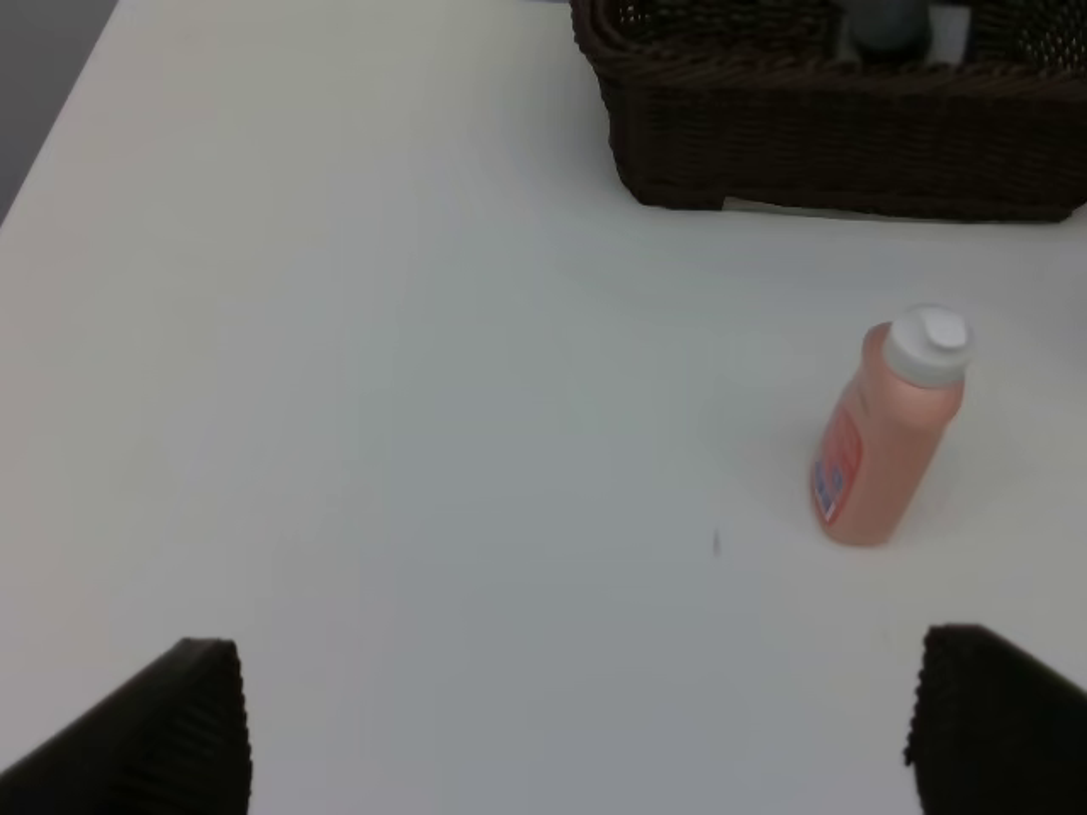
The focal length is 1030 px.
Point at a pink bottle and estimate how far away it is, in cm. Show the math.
Position in the image: (887, 438)
Edge pixels: (838, 401), (939, 446)
Size in pixels = √((939 - 838)² + (446 - 401)²) = 111 px
Actual size ≈ 3.9 cm
Distance = focal length × actual size / size in pixels = 1030 × 3.9 / 111 = 36.2 cm
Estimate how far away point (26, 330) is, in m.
0.470
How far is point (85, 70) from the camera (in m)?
0.591
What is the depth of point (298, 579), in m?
0.399
